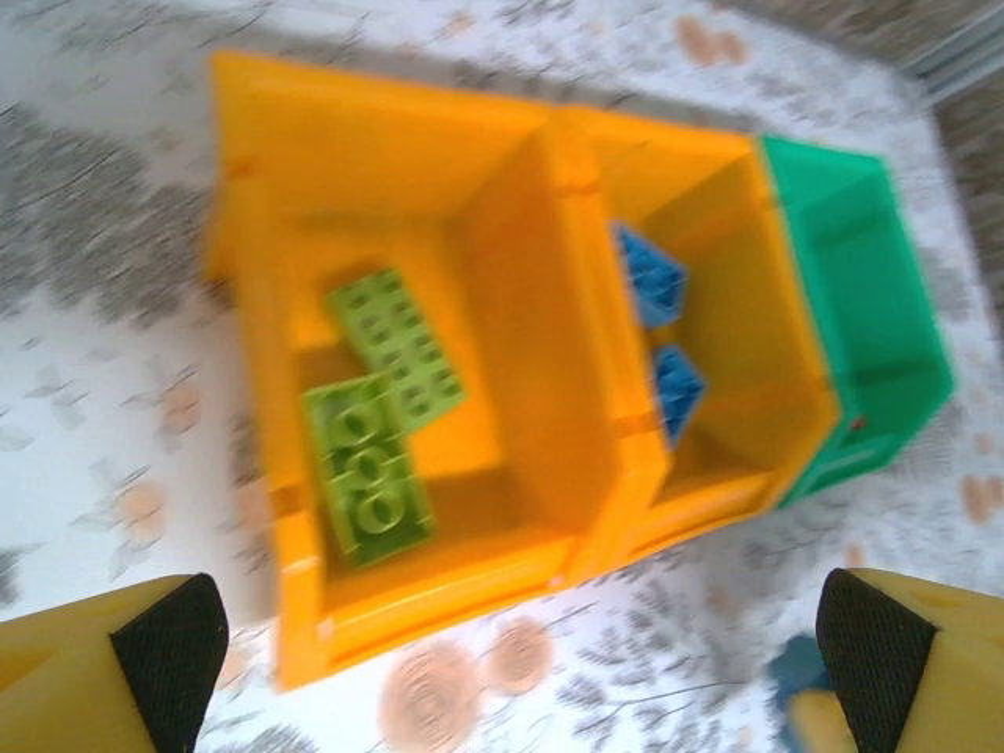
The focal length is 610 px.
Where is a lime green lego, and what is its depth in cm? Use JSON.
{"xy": [374, 494], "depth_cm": 21.4}
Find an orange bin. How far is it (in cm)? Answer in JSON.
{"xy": [353, 176], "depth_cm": 22.7}
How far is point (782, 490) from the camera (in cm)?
29.4
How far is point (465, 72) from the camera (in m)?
0.311
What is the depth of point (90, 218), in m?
0.211
